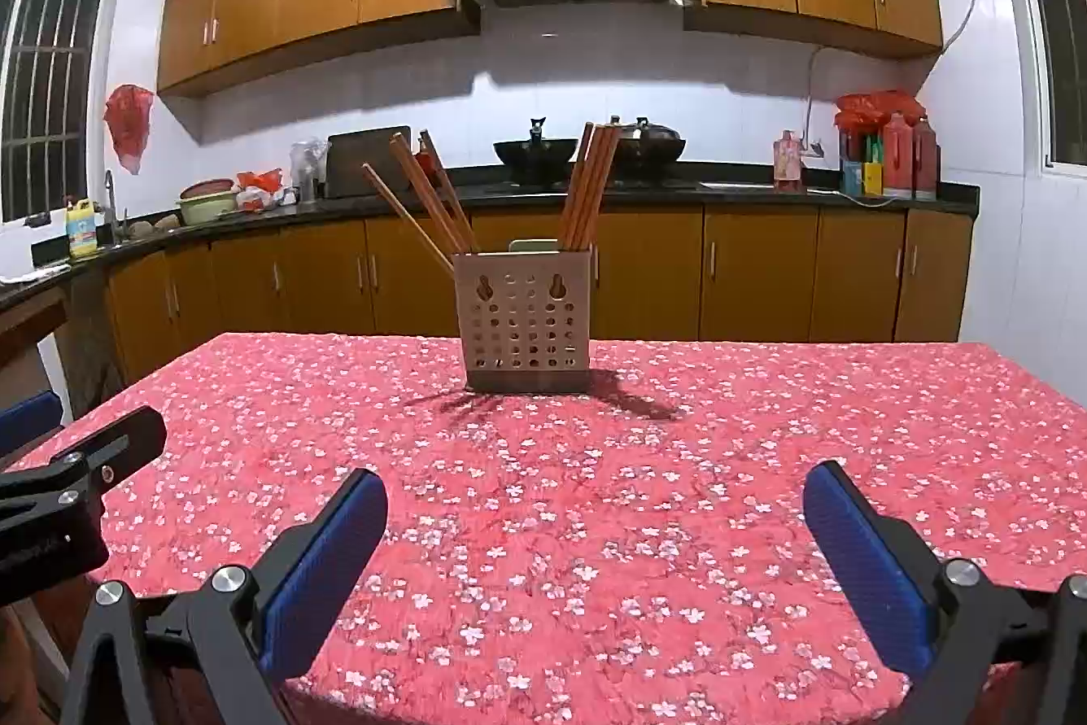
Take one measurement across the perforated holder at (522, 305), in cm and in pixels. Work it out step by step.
Physical size ≈ 12.7 cm
Opposite edges: (459, 322), (589, 322)
Size in the image = 589 - 459 = 130 px
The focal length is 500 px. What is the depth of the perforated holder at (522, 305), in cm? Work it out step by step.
Distance from the camera = focal length × physical size / size in the image = 500 × 12.7 / 130 = 48.8 cm
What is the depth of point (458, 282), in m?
0.460
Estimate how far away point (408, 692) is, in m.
0.177
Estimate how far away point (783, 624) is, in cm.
21.9
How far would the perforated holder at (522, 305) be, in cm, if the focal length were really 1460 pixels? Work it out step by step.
Distance from the camera = focal length × physical size / size in the image = 1460 × 12.7 / 130 = 142.6 cm
